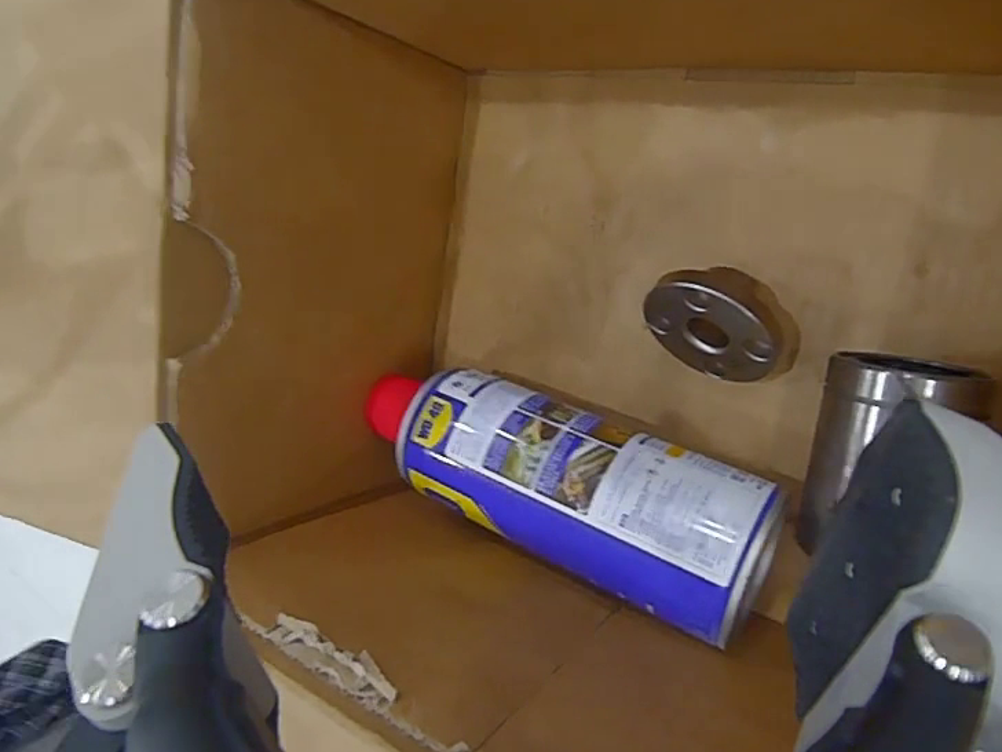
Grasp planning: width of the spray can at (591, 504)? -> 6.4 cm
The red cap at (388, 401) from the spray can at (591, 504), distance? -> 12.8 cm
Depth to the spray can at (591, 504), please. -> 25.0 cm
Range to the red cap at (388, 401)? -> 32.9 cm
